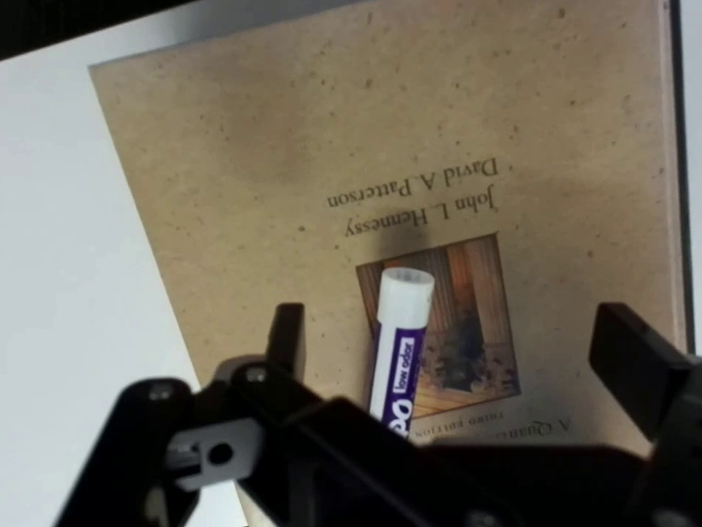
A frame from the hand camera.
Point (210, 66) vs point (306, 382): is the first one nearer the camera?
yes
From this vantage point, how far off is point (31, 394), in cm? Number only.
30.3
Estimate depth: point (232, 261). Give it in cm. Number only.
19.1
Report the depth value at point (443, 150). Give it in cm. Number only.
18.5
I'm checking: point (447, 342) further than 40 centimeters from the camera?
no
